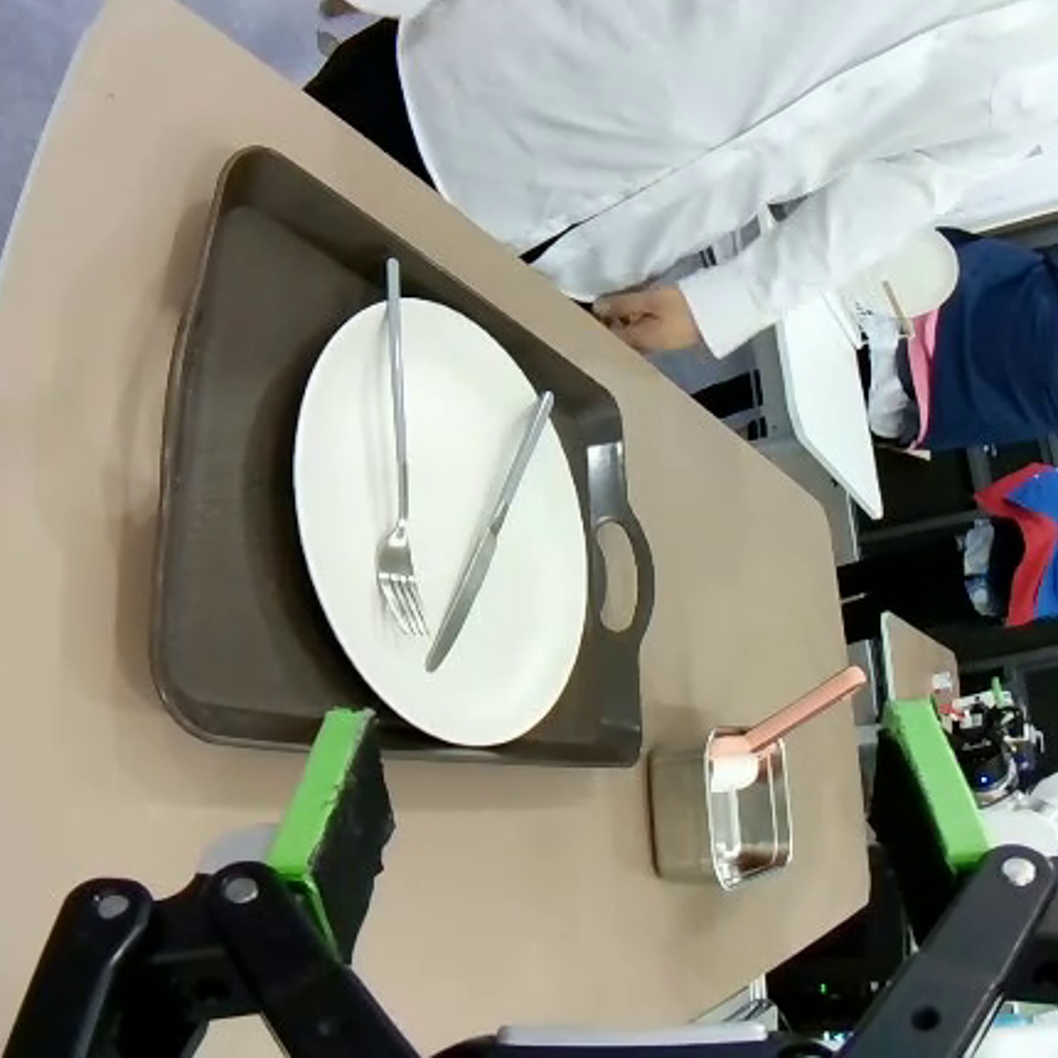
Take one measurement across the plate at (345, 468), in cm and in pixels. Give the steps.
True span ≈ 25.6 cm
Edges: (377, 302), (503, 744)
Span in the image = √((503 − 377)² + (744 − 302)²) = 460 px
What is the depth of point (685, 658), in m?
0.77
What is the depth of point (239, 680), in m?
0.36
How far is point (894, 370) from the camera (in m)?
2.34
